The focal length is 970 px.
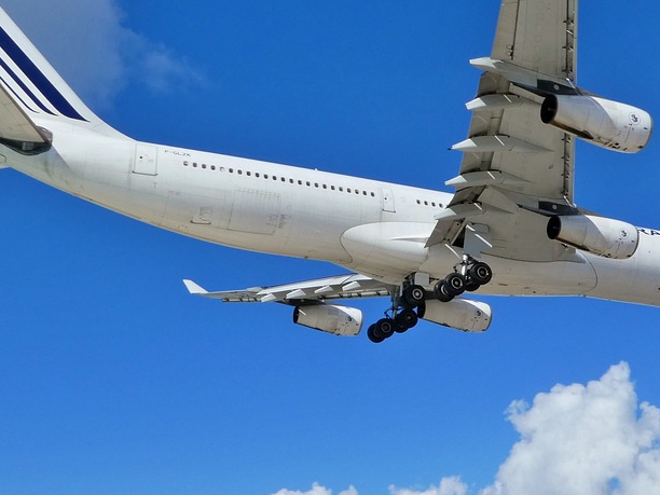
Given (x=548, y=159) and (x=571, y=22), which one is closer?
(x=571, y=22)

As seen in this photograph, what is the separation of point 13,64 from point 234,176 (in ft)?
18.7

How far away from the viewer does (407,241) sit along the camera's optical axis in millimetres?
21067

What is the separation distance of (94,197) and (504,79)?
8236 millimetres

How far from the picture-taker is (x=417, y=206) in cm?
2167

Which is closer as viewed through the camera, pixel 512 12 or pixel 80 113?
pixel 512 12

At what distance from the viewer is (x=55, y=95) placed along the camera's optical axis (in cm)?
2123

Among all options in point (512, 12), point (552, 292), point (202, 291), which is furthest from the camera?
point (202, 291)

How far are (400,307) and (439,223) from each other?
11.7ft

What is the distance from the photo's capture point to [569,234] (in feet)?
64.5

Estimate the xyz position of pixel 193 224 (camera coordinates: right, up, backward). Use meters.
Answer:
(-2.68, 0.45, -19.65)

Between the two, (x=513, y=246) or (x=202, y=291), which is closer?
(x=513, y=246)

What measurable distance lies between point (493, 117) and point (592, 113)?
2.17 meters

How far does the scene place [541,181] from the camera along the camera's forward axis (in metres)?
19.6

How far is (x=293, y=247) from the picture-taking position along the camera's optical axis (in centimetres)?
2056

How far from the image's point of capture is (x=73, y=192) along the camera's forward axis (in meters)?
19.4

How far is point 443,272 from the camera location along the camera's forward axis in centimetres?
2183

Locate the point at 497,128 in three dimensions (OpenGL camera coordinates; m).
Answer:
(3.21, 2.27, -18.43)

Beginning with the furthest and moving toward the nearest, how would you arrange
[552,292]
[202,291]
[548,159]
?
[202,291]
[552,292]
[548,159]

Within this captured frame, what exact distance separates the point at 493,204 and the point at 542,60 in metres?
4.33

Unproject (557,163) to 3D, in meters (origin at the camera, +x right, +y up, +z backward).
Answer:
(4.55, 1.69, -19.24)

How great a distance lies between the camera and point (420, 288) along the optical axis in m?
22.6

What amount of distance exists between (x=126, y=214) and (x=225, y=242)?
6.76ft
